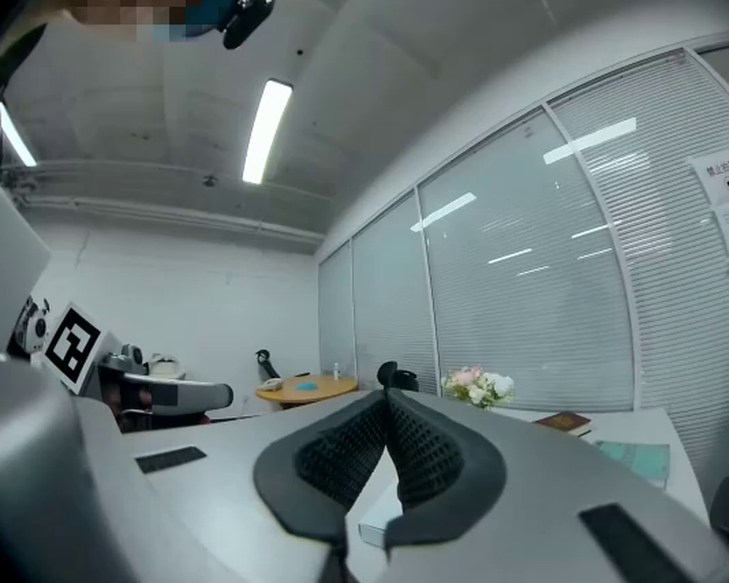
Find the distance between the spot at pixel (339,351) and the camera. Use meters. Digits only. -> 2.59
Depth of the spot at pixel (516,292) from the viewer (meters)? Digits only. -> 0.92
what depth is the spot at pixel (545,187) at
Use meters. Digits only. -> 0.78
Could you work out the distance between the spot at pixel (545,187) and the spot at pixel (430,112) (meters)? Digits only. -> 1.35
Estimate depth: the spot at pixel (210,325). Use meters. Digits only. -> 2.59
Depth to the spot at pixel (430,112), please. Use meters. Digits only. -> 1.48
